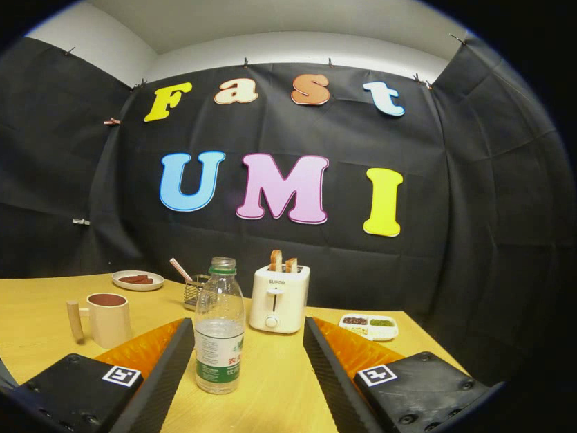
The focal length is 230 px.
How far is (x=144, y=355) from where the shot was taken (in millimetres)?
72

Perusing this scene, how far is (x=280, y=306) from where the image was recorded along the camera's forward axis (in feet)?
1.510

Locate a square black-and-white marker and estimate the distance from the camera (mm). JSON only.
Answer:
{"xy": [121, 375], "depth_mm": 46}

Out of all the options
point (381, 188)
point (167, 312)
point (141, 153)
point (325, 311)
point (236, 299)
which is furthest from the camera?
point (141, 153)

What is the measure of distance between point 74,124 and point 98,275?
105.4 cm

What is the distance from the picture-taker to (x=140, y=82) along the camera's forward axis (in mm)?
1191

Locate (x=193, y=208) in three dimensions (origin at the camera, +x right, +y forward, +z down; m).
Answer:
(-0.401, 0.907, -0.043)

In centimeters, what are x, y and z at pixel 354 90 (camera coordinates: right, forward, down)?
(36.4, 94.8, -72.3)

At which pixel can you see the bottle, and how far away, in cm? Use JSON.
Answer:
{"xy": [220, 326], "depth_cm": 21.0}

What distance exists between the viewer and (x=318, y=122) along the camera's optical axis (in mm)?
923

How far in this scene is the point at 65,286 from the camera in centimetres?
41.3

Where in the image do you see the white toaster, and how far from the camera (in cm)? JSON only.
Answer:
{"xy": [278, 297], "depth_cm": 46.2}

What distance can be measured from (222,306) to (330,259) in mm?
645

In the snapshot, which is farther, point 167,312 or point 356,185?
point 356,185

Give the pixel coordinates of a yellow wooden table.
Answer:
(288, 400)

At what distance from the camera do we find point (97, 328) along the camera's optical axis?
223 mm

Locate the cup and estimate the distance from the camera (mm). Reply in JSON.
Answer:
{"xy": [107, 318], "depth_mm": 235}

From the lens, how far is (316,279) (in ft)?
2.665

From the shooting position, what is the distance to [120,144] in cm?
103.3

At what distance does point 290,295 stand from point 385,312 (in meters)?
0.392

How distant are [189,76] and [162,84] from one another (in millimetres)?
218

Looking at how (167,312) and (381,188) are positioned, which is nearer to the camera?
(167,312)
